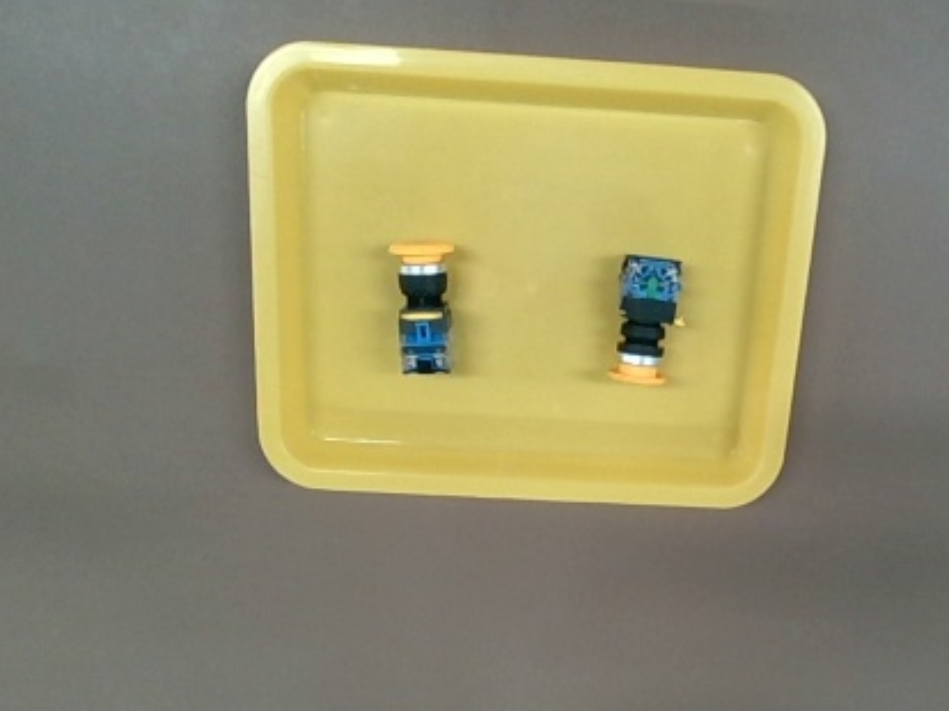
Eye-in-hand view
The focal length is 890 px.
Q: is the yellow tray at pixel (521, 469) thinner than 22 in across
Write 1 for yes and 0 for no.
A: 1
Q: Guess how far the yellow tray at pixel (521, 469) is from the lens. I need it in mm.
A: Close to 580 mm.
